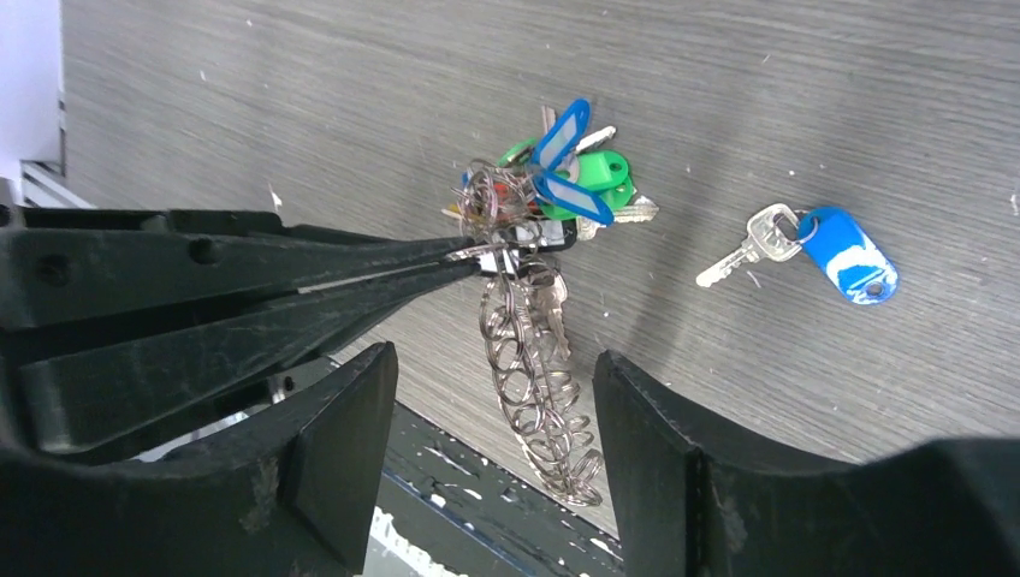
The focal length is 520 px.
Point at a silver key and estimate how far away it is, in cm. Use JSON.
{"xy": [766, 243], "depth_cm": 23.9}
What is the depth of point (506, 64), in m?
0.286
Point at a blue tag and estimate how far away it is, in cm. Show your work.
Position in the image: (841, 249)
Opposite edges: (810, 211), (884, 300)
Size in pixels = √((884 - 810)² + (300 - 211)²) = 116 px
Physical size ≈ 4.9 cm
Distance = focal length · physical size / size in pixels = 520 · 4.9 / 116 = 22.0 cm
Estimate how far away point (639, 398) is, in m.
0.101
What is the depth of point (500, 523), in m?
0.351
